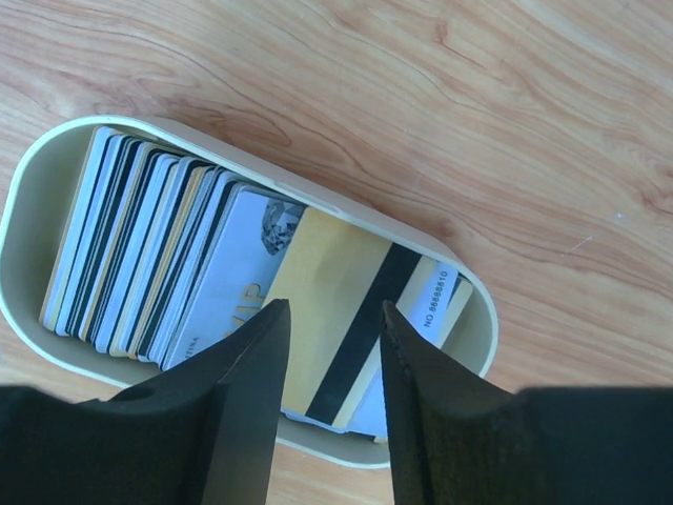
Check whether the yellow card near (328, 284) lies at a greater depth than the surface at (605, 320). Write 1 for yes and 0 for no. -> 0
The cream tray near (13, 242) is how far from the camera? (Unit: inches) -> 6.5 in.
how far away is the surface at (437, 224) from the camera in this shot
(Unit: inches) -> 8.2 in.
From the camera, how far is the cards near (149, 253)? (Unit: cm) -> 16.9 cm.
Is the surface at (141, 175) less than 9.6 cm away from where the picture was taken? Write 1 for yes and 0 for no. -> 0
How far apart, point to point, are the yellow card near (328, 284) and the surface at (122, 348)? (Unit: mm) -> 86 mm.
